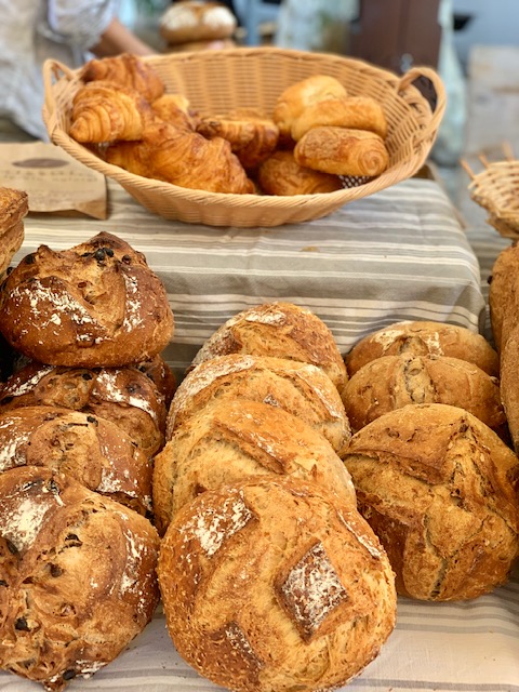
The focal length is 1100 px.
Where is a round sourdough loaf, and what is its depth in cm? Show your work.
Position in the image: (240, 453)
Edge pixels: (156, 464), (331, 447)
Size in pixels = √((331 - 156)² + (464 - 447)²) = 176 px
Physical size ≈ 15.2 cm
Depth = focal length × physical size / size in pixels = 1100 × 15.2 / 176 = 95.0 cm
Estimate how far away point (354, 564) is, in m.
0.873
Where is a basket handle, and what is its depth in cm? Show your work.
Position in the image: (435, 94)
Edge pixels: (422, 66), (433, 135)
Size in pixels = √((433 - 422)² + (135 - 66)²) = 70 px
Physical size ≈ 8.3 cm
Depth = focal length × physical size / size in pixels = 1100 × 8.3 / 70 = 130.4 cm
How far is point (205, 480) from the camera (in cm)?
94.6
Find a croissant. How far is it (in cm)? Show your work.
Position in the image: (183, 160)
Edge pixels: (108, 147), (251, 181)
Size in pixels = √((251 - 108)² + (181 - 147)²) = 147 px
Physical size ≈ 16.0 cm
Depth = focal length × physical size / size in pixels = 1100 × 16.0 / 147 = 119.7 cm
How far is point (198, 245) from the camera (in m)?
1.215
